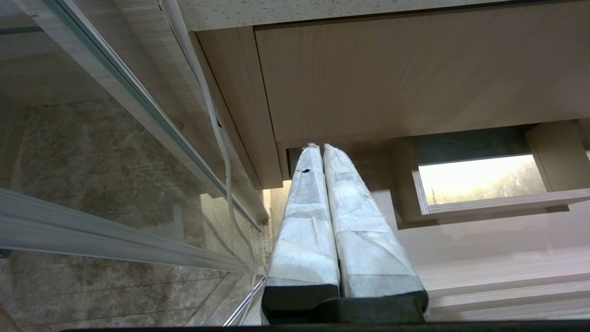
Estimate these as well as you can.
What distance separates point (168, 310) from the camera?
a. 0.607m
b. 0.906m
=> b. 0.906m
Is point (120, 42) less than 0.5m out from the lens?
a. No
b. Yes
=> b. Yes
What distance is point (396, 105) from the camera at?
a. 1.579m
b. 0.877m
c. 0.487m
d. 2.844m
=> c. 0.487m
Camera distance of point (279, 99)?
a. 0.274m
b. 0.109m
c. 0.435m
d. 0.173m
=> c. 0.435m
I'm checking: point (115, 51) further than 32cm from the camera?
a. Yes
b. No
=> b. No
